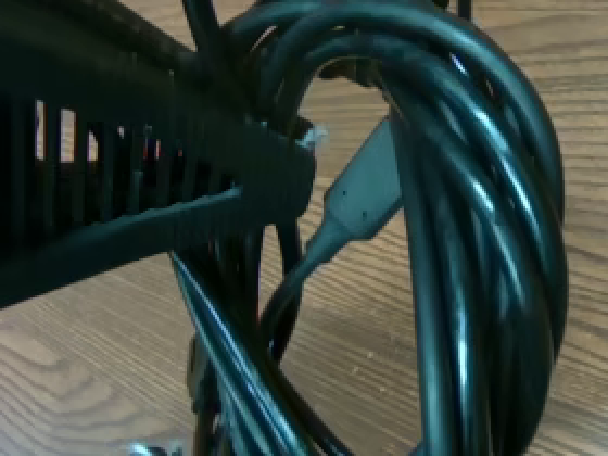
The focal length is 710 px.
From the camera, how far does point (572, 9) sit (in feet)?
1.170

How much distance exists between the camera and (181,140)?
0.442 ft

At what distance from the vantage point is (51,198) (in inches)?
5.32

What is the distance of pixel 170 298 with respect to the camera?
1.544 feet

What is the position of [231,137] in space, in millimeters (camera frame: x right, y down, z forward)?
(-13, -17, 137)

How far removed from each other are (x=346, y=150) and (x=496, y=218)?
32.8 centimetres

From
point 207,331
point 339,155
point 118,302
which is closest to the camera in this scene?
point 207,331

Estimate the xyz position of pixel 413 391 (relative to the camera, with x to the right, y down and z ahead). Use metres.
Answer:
(0.052, 0.077, 0.327)

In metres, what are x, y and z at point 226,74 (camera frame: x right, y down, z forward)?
(-0.014, -0.029, 0.139)

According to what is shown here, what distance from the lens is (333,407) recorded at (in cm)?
35.4

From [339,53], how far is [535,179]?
0.046 metres

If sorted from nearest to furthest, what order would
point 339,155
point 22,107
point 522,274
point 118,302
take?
point 522,274 < point 22,107 < point 339,155 < point 118,302

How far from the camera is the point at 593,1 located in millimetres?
350

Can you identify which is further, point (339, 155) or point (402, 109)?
point (339, 155)

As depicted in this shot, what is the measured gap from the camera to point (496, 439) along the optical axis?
0.102 meters

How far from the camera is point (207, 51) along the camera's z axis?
0.138 metres

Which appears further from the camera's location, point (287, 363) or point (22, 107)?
point (287, 363)

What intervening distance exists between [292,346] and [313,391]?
3.1 cm

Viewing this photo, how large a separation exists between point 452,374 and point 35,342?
1.633ft

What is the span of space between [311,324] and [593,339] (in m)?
0.157

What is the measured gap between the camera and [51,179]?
133mm

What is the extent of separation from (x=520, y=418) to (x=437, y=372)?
1.5 centimetres

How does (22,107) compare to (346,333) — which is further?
(346,333)
